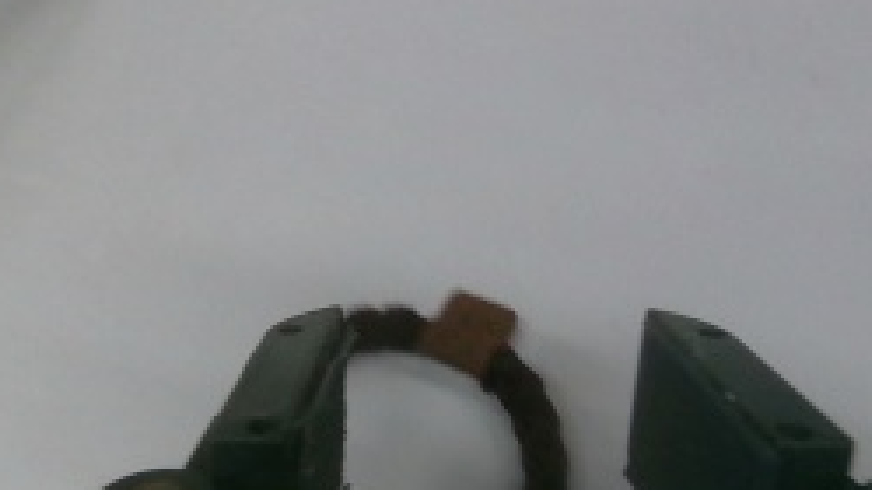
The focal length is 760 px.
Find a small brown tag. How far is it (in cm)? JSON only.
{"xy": [471, 330], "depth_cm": 14.2}
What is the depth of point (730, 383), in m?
0.079
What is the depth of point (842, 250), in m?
0.152
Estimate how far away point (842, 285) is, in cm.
14.8
